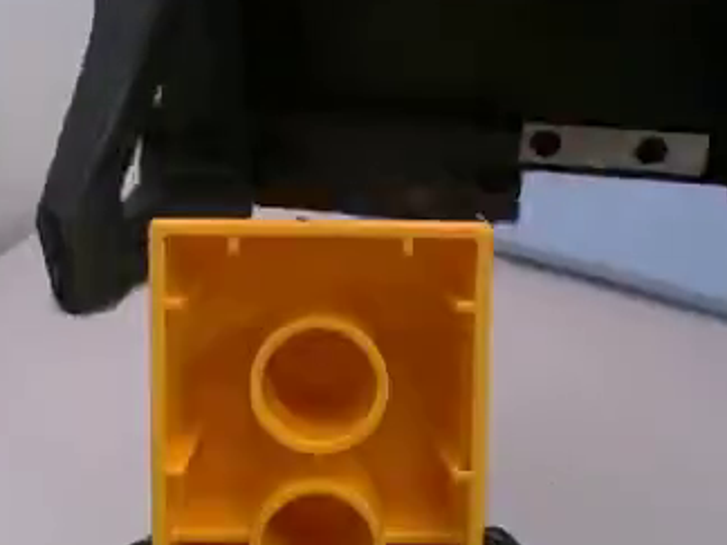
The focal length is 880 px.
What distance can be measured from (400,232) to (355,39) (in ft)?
0.27

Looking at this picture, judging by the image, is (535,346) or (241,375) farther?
(535,346)

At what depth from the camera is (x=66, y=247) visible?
0.316 feet

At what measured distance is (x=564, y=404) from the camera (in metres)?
0.46

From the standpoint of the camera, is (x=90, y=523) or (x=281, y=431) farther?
(x=90, y=523)

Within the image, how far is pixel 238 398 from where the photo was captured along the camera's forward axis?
8.9 cm

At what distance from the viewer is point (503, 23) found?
15.3 cm

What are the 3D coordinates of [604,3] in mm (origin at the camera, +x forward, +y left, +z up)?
(148, -40, 45)

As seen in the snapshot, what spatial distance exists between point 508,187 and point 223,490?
0.09m

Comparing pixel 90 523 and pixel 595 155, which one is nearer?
pixel 595 155

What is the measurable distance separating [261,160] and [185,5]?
4.9 cm

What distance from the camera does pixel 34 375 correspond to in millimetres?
446

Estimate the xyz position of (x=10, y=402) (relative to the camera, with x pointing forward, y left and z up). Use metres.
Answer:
(0.428, 0.176, -0.065)

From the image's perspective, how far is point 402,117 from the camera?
162 mm

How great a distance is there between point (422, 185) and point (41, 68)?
46.8cm

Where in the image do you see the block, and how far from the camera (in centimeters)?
(319, 501), 9.1 centimeters

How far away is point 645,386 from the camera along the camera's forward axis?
472 mm

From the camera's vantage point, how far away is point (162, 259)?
0.267ft
